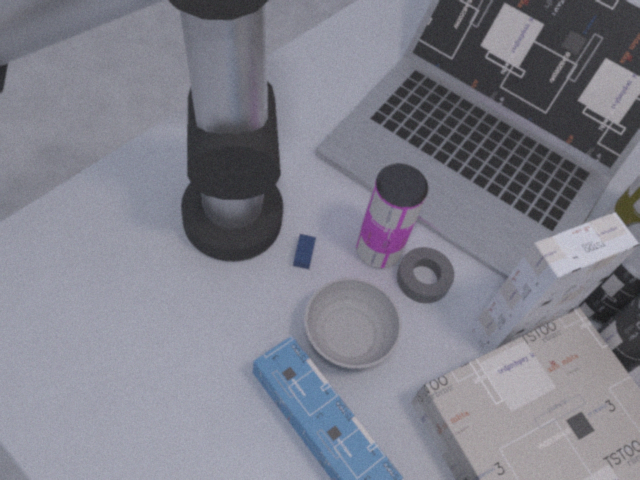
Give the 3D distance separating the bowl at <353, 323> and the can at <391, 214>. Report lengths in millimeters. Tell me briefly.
Roughly 132 mm in a straight line.
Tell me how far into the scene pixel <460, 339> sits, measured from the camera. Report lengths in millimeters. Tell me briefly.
750 mm.
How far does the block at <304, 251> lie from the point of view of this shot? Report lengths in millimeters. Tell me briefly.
769 mm from the camera.
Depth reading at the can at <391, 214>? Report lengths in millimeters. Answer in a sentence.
It's 685 mm away.
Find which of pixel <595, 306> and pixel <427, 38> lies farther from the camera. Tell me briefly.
Pixel <427, 38>, I'd say.
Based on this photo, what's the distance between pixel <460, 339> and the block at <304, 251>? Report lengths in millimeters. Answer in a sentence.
They're about 195 mm apart.
